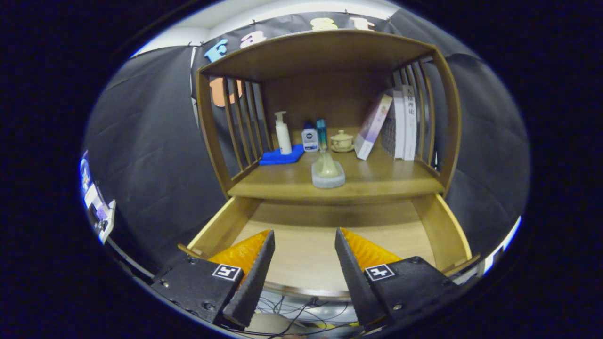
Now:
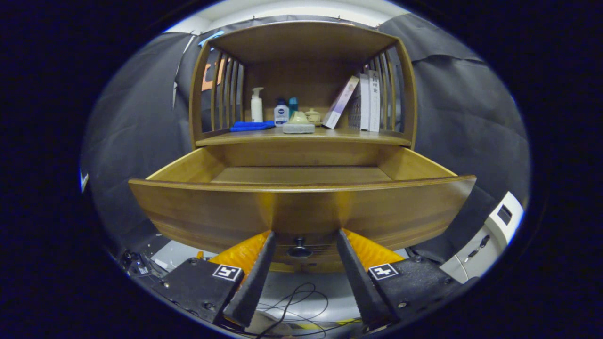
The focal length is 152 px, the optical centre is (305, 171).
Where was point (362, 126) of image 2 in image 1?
[396, 154]
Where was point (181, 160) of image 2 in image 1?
[218, 217]
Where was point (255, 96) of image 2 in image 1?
[279, 121]
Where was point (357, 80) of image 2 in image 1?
[390, 100]
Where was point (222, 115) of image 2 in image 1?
[247, 150]
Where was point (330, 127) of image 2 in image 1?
[363, 158]
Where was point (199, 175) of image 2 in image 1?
[236, 222]
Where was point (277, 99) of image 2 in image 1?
[303, 121]
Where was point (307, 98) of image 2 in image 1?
[335, 116]
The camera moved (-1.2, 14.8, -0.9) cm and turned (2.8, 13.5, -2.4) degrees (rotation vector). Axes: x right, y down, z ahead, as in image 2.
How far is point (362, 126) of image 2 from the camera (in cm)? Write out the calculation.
In image 1: (396, 154)
Lens distortion: too large to triangulate
Depth by eye ≈ 46.6 cm
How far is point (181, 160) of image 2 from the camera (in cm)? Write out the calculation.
In image 1: (218, 217)
Lens distortion: too large to triangulate
Depth by eye ≈ 22.0 cm
